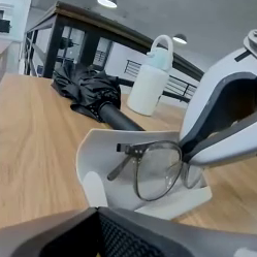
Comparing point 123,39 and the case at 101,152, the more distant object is point 123,39.
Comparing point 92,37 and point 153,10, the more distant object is point 153,10.
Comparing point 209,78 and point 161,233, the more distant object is point 209,78.
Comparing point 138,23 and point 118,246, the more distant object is point 138,23.
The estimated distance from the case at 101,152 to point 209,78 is 127 millimeters.
